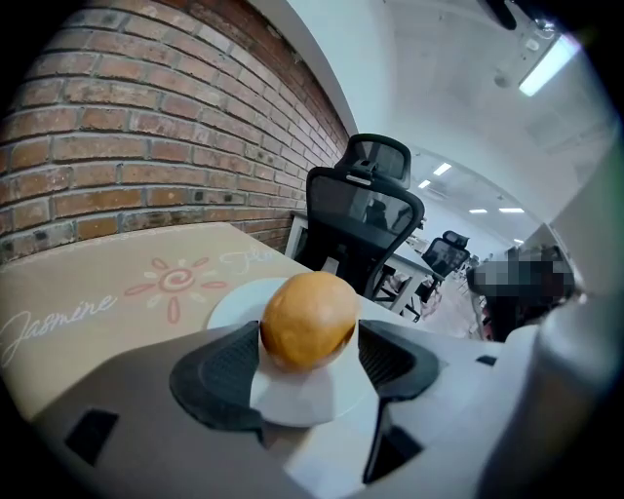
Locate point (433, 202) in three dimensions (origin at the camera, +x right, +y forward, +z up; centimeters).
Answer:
(412.9, 404.4, 162.3)

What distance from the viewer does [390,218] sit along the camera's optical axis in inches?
20.19

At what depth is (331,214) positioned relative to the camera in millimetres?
646

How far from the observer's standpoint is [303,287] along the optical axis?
0.284ft

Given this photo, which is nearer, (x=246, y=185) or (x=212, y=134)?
(x=212, y=134)

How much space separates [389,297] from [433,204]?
469.4 cm

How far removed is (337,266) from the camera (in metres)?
0.69

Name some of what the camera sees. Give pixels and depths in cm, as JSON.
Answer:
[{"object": "plate", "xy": [231, 298], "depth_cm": 13.7}, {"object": "bun", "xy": [308, 319], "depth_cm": 7.6}]

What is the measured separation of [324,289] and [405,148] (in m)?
0.68

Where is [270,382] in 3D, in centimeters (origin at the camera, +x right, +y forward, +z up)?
(-2.8, 7.9, -9.1)

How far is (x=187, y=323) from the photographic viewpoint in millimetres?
100

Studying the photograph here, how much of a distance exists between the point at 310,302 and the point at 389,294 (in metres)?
1.69

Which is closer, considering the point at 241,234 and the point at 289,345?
the point at 289,345

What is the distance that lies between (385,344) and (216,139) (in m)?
0.57

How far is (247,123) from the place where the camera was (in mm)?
390

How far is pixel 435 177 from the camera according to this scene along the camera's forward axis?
3436 millimetres

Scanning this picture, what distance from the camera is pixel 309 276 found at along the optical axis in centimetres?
9.5

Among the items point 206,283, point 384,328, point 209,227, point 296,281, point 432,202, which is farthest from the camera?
point 432,202
